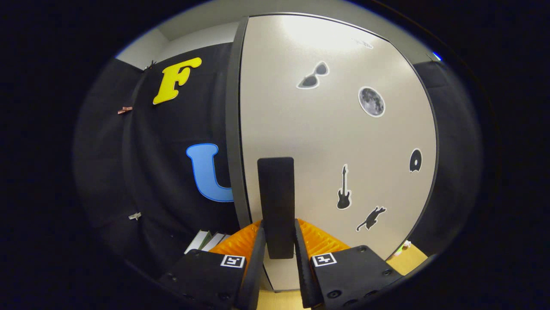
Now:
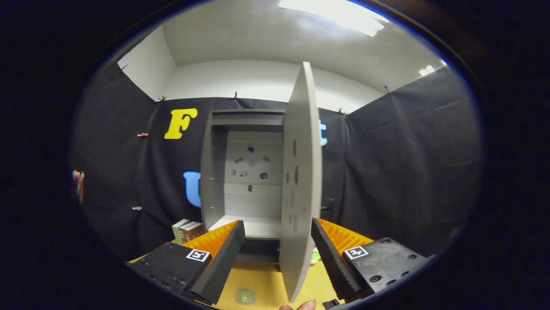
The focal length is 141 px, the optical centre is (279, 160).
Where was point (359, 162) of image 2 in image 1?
hidden
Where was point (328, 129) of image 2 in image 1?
hidden
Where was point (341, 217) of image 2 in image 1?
hidden
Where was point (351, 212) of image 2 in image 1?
hidden
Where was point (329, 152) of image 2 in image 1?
hidden
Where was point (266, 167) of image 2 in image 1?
hidden
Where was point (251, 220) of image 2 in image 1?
hidden
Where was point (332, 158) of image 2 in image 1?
hidden
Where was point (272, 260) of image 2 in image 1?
hidden
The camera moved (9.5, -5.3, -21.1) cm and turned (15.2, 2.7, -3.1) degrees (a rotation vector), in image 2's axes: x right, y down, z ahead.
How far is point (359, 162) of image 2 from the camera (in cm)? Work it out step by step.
In image 1: hidden, so can't triangulate
Depth by eye ≈ 126.4 cm
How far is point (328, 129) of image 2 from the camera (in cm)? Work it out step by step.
In image 1: hidden, so can't triangulate
Depth by eye ≈ 140.7 cm
